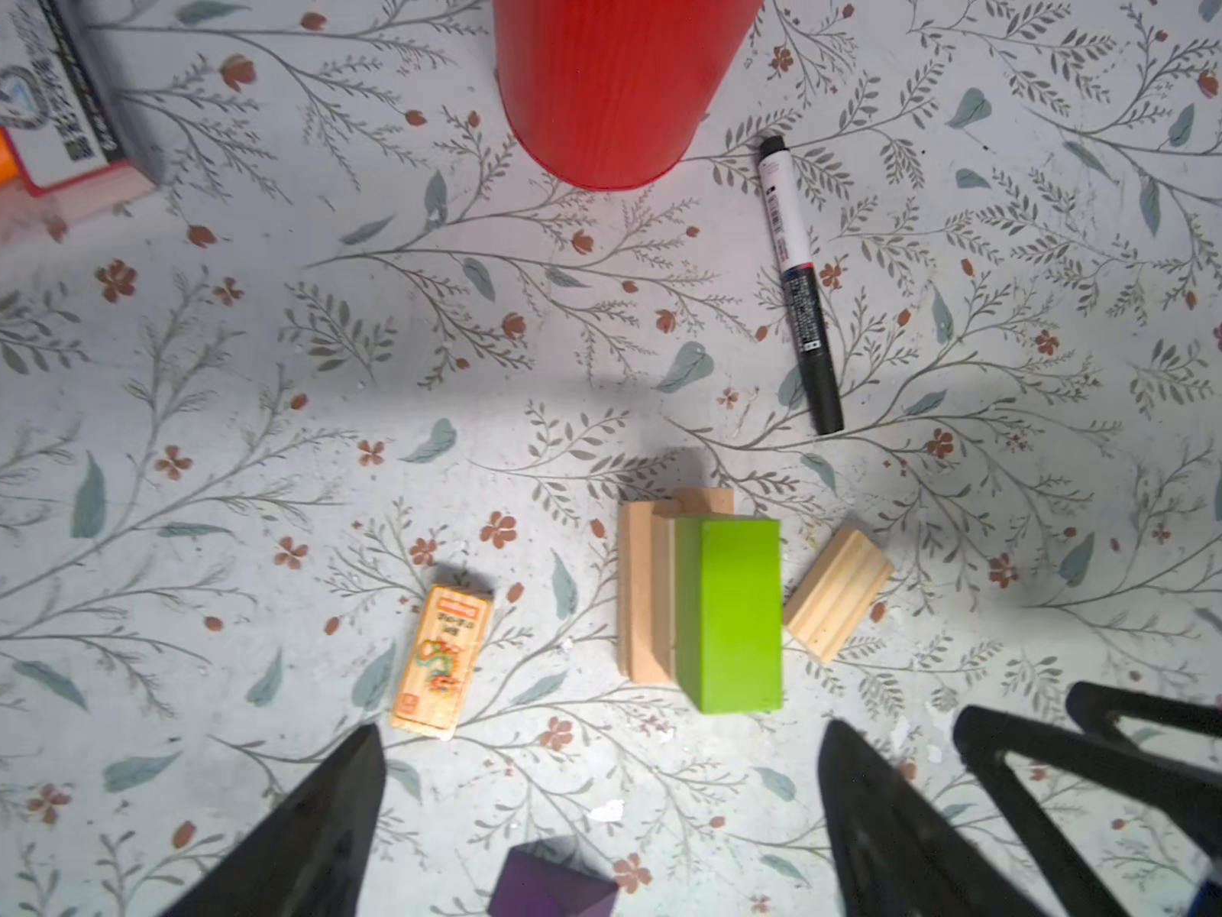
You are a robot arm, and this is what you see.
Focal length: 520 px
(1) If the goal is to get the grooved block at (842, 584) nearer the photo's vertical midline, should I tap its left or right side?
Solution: right
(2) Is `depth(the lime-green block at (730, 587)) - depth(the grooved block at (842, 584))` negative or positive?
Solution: negative
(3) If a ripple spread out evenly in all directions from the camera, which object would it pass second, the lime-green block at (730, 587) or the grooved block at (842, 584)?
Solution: the grooved block
